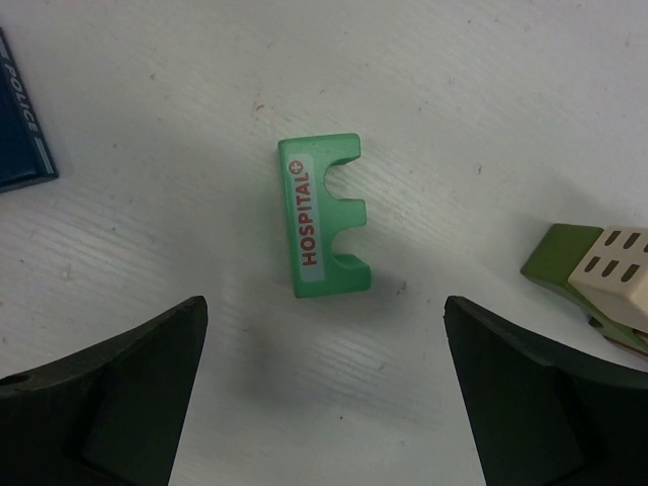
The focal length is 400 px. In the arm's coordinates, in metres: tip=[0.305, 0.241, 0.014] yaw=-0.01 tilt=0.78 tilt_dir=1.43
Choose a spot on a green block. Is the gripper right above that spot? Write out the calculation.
Green block: at (322, 215)
Going straight down, the gripper lands at: (328, 297)
Gap right in the picture ≈ -0.002 m
Gap up in the picture ≈ 0.031 m
Picture right, in the arm's axes = (cos(yaw), sin(yaw)) = (cos(-0.01), sin(-0.01)) = (1.000, -0.010)
Picture up, in the arm's axes = (-sin(yaw), cos(yaw)) = (0.010, 1.000)
Move = gap right × picture right + gap up × picture up = -0.002 × (1.000, -0.010) + 0.031 × (0.010, 1.000) = (-0.002, 0.031) m
Goal = tip + move = (0.305, 0.241) + (-0.002, 0.031) = (0.303, 0.272) m
Distance to move = √((-0.002)² + 0.031²) = 0.031 m
Lined up (within 0.02 m)? 0.031 ≥ 0.02, so no
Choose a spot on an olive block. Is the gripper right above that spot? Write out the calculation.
Olive block: at (562, 258)
Going straight down, the gripper lands at: (328, 297)
Gap right in the picture ≈ 0.101 m
Gap up in the picture ≈ 0.012 m
Picture right, in the arm's axes = (cos(yaw), sin(yaw)) = (cos(-0.01), sin(-0.01)) = (1.000, -0.010)
Picture up, in the arm's axes = (-sin(yaw), cos(yaw)) = (0.010, 1.000)
Move = gap right × picture right + gap up × picture up = 0.101 × (1.000, -0.010) + 0.012 × (0.010, 1.000) = (0.101, 0.011) m
Goal = tip + move = (0.305, 0.241) + (0.101, 0.011) = (0.406, 0.252) m
Distance to move = √(0.101² + 0.011²) = 0.102 m
Lined up (within 0.02 m)? 0.102 ≥ 0.02, so no
